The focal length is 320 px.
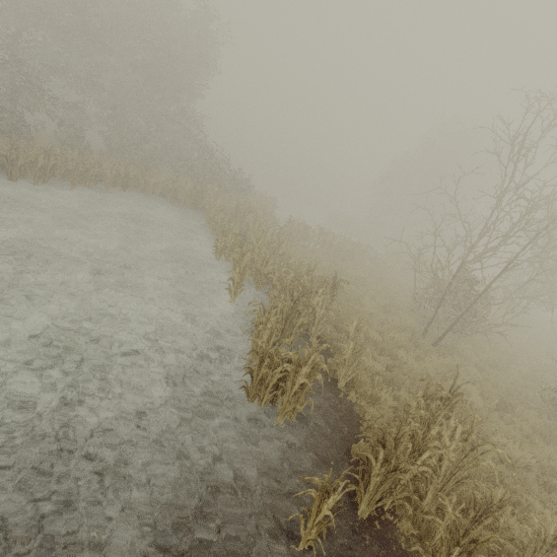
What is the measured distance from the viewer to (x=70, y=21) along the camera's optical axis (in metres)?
22.2

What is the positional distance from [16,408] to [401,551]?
6.30 meters

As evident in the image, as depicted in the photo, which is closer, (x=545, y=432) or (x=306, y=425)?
(x=306, y=425)

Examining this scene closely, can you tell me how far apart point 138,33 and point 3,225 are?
2202 cm

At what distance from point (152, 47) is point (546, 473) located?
107ft

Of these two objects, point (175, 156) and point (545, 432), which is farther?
point (175, 156)

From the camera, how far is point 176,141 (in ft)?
102

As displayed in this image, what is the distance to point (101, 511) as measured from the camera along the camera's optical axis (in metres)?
4.13

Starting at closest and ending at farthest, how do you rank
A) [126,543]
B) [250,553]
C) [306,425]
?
[126,543] < [250,553] < [306,425]

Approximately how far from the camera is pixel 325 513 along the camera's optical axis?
401 centimetres

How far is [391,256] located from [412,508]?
2342 cm

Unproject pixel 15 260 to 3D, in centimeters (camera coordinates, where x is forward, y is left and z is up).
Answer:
(905, 738, 50)

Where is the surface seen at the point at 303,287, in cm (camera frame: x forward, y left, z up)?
(969, -77, -27)

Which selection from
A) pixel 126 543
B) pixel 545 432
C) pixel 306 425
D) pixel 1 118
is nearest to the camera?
pixel 126 543

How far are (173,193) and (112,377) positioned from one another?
18.8 m

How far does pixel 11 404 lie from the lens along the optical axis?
16.7 ft

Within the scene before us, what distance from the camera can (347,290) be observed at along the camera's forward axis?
15.0 meters

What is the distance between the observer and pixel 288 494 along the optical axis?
5.07 m

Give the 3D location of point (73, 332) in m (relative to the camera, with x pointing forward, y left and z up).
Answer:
(7.10, 4.51, -1.19)

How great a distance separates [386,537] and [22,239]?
1248 cm

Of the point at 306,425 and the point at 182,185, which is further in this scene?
the point at 182,185

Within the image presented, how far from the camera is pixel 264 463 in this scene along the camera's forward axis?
5.47 m
